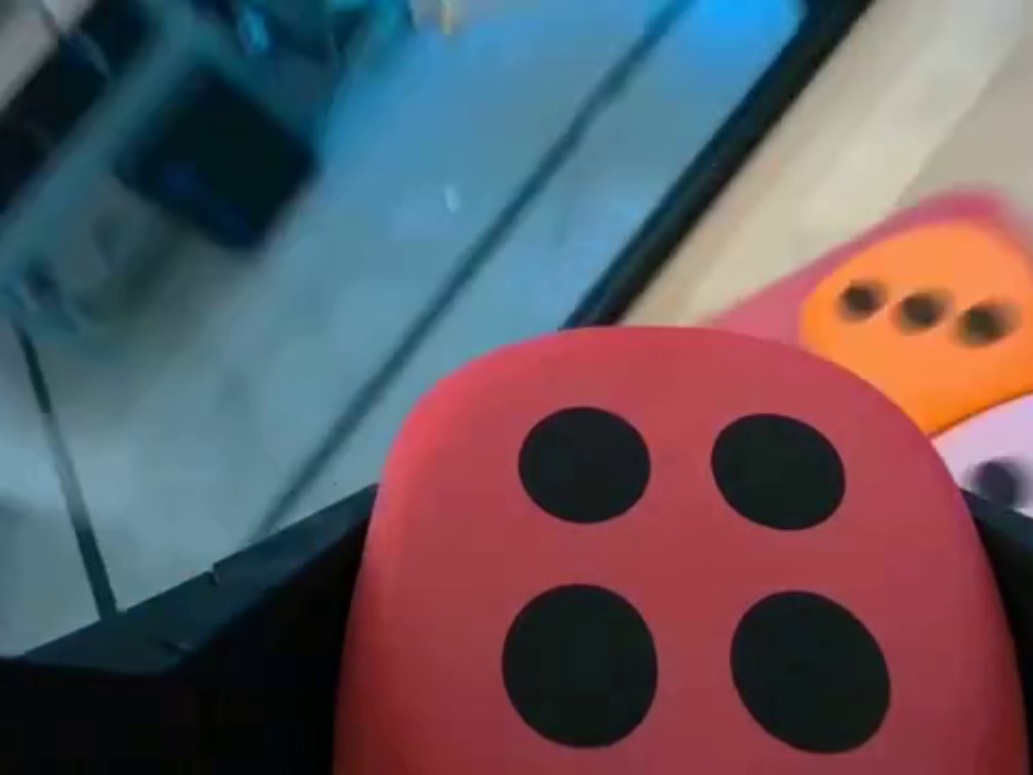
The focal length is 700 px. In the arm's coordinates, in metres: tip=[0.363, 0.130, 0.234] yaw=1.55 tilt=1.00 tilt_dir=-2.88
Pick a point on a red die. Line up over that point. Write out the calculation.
Red die: pixel (672, 558)
Spot straight below the gripper: (645, 516)
Gap right in the image ≈ 0.009 m
Gap up in the image ≈ -0.016 m
Image right, in the arm's axes = (cos(yaw), sin(yaw)) = (cos(1.55), sin(1.55)) = (0.021, 1.000)
Image up, in the arm's axes = (-sin(yaw), cos(yaw)) = (-1.000, 0.021)
Move = gap right · image right + gap up · image up = 0.009 · (0.021, 1.000) + (-0.016) · (-1.000, 0.021) = (0.016, 0.009) m
Target = tip + move = (0.363, 0.130) + (0.016, 0.009) = (0.379, 0.139) m
Distance to move = √(0.016² + 0.009²) = 0.018 m
Lined up before the move (within 0.02 m)? 0.018 < 0.02, so yes
